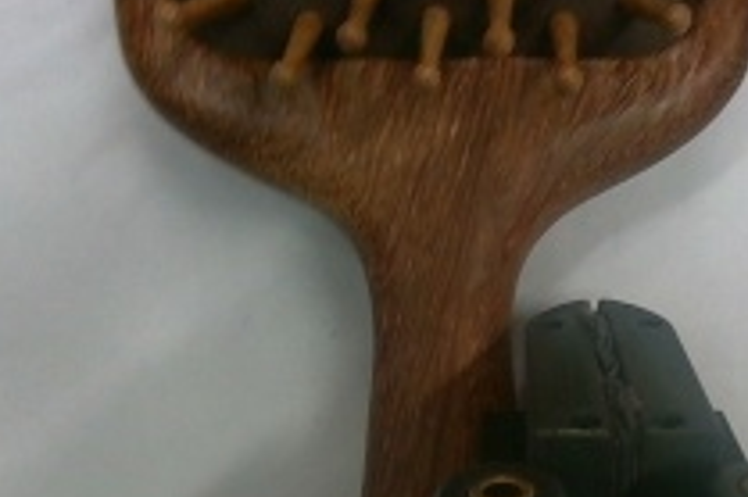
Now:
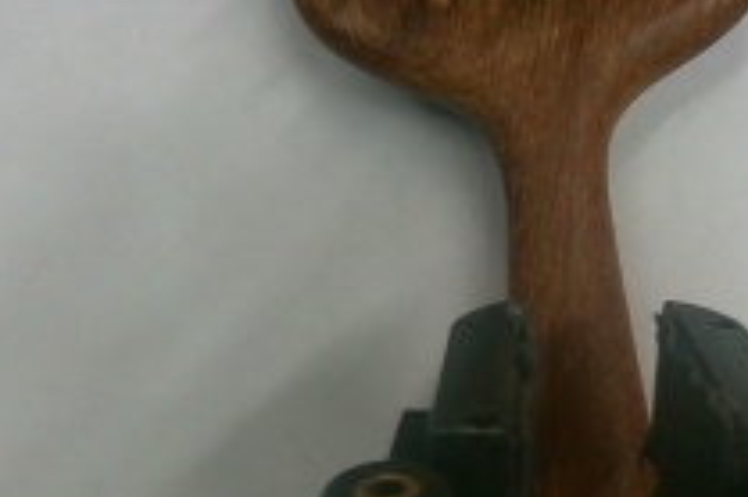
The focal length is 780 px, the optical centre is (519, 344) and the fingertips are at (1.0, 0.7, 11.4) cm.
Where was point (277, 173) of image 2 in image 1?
[95, 268]
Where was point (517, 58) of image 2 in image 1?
[401, 158]
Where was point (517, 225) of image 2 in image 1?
[382, 375]
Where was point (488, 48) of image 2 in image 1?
[365, 140]
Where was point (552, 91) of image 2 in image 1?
[443, 204]
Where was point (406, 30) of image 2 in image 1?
[260, 107]
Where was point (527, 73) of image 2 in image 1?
[413, 178]
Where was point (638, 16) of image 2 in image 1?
[565, 117]
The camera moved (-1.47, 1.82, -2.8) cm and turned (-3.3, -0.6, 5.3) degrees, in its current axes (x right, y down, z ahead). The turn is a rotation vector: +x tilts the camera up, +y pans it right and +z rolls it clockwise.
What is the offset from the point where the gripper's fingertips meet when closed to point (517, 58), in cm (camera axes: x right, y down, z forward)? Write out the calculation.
Same point in image 1: (401, 158)
Lens distortion: small
With the camera's turn undone = (401, 158) rotated by (3.3, 0.6, -5.3) degrees = (389, 122)
Shift in x = 389 - 517 = -128 px
Pixels from centre = 389 - 519 = -130 px
Depth = (focal length * move right - pixels from centre * move ahead) / shift = (780 * (-1.47) - (-130) * (-2.8)) / (-128) = (-1146.6 - 364) / (-128) = -1510.6 / (-128) = 11.8 cm
Right of the camera = (x - centre x) * depth / focal length = (517 - 519) * 11.8 / 780 = 0.0 cm
Down from the camera = (y - centre y) * depth / focal length = (58 - 344) * 11.8 / 780 = -4.3 cm
From the fingertips = (right, down, depth) - fingertips = (0.0, -4.3, 11.8) - (1.0, 0.7, 11.4) = (-1.0, -5.0, 0.4) cm
If I closed now, would that point be between the fingertips? no
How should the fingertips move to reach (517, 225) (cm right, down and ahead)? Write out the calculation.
Same point in image 1: (382, 375)
Lens distortion: small
With the camera's turn undone = (382, 375) rotated by (3.3, 0.6, -5.3) degrees = (392, 342)
Shift in x = 392 - 517 = -125 px
Pixels from centre = 392 - 519 = -127 px
Depth = (focal length * move right - pixels from centre * move ahead) / shift = (780 * (-1.47) - (-127) * (-2.8)) / (-125) = (-1146.6 - 355.6) / (-125) = -1502.2 / (-125) = 12.0 cm
Right of the camera = (x - centre x) * depth / focal length = (517 - 519) * 12.0 / 780 = 0.0 cm
Down from the camera = (y - centre y) * depth / focal length = (225 - 344) * 12.0 / 780 = -1.8 cm
From the fingertips = (right, down, depth) - fingertips = (0.0, -1.8, 12.0) - (1.0, 0.7, 11.4) = (-1.0, -2.5, 0.6) cm
If I closed now, would that point be between the fingertips? no
